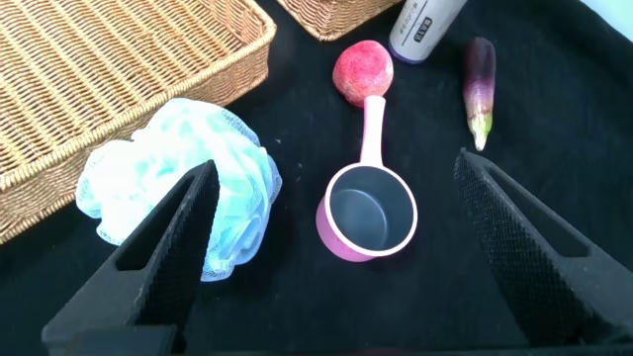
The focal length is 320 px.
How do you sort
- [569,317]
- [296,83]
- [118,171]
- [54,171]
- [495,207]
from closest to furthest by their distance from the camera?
1. [569,317]
2. [495,207]
3. [118,171]
4. [54,171]
5. [296,83]

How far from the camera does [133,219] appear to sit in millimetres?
212

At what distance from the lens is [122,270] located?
0.244 ft

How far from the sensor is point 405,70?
44.0 centimetres

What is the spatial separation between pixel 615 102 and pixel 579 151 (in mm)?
148

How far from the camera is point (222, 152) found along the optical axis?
0.224 meters

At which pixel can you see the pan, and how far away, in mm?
(368, 207), 343 mm

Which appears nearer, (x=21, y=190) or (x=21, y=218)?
(x=21, y=190)

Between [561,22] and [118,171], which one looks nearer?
[118,171]

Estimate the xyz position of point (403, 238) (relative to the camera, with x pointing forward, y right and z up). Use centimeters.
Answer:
(29.1, 8.5, -5.7)

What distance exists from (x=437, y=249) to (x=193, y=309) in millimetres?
250

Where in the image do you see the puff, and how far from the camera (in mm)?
(237,188), 224 mm

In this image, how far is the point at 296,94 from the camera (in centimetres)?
38.3

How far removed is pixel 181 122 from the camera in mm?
230

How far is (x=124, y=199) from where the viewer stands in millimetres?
218

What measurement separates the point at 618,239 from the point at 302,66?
1.502 ft

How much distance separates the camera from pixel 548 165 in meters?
0.427

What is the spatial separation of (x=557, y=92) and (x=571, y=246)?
54.0cm

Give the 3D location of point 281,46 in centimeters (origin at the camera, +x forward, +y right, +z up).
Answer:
(40.9, -3.7, 16.7)
